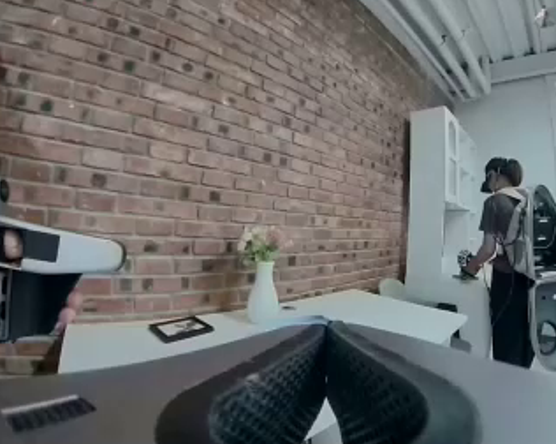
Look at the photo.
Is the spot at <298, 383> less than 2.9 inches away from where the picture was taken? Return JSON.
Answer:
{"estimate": false}
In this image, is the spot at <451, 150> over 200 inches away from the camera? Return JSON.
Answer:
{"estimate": false}
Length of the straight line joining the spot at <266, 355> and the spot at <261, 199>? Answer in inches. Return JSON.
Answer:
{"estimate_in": 39.0}
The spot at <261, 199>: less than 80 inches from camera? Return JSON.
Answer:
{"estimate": true}
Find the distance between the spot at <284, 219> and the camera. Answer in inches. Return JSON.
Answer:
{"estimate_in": 45.1}
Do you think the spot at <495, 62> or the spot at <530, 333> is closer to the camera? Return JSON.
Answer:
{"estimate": "spot at <530, 333>"}
